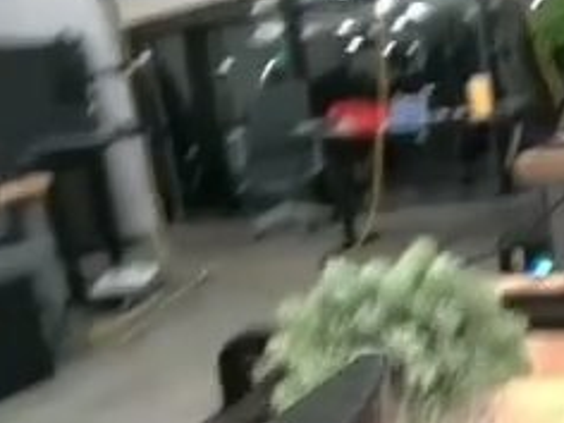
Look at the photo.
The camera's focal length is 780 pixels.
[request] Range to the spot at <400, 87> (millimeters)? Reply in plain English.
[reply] Along the camera's viewing axis, the spot at <400, 87> is 4596 millimeters out.
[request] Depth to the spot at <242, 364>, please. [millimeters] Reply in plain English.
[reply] From where the picture was taken, the spot at <242, 364> is about 706 millimeters away.
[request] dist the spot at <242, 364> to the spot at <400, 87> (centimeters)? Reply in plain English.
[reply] The actual distance between the spot at <242, 364> and the spot at <400, 87> is close to 405.5 centimeters.
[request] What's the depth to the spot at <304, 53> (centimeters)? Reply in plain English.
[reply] Relative to the camera, the spot at <304, 53> sits at a depth of 489.9 centimeters.
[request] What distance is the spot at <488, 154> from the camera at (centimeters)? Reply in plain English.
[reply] Looking through the camera, the spot at <488, 154> is about 411.3 centimeters away.
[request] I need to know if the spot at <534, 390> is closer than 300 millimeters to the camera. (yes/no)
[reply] No
